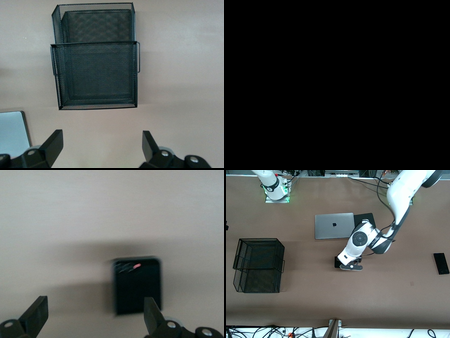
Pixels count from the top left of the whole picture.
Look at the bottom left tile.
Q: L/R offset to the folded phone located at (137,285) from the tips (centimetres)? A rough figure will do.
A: right 5 cm
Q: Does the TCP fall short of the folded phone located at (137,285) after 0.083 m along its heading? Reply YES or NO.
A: NO
